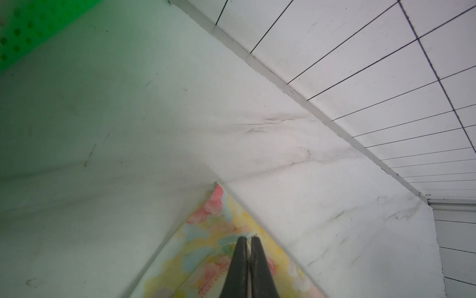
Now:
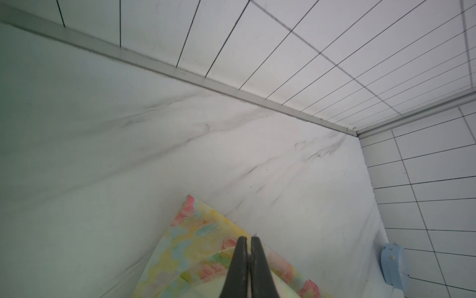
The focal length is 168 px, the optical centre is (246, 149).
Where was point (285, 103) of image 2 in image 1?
[369, 148]
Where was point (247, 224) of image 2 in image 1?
[328, 280]
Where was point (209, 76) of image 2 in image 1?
[312, 100]
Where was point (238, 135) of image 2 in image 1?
[333, 172]
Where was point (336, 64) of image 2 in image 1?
[458, 127]
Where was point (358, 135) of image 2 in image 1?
[429, 204]
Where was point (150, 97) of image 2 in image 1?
[269, 109]
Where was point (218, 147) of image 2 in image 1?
[315, 180]
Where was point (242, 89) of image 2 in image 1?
[335, 121]
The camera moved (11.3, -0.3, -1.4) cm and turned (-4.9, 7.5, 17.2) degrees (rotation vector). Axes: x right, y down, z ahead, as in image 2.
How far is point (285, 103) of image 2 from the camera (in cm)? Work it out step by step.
Same point in image 1: (369, 148)
Lens distortion: small
With the camera's turn undone = (369, 148) rotated by (4.9, -7.5, -17.2) degrees = (332, 104)
Shift in x = 332 - 285 = 47 px
Pixels from centre = 332 - 246 = 86 px
Depth = (focal length * move right - pixels from centre * move ahead) / shift = (168 * 11.3 - 86 * (-1.4)) / 47 = (1898.4 - (-120.4)) / 47 = 2018.8 / 47 = 43.0 cm
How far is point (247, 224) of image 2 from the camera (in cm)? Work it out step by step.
Same point in image 1: (328, 280)
Lens distortion: small, but non-square pixels can throw off triangulation
Depth ≈ 25.5 cm
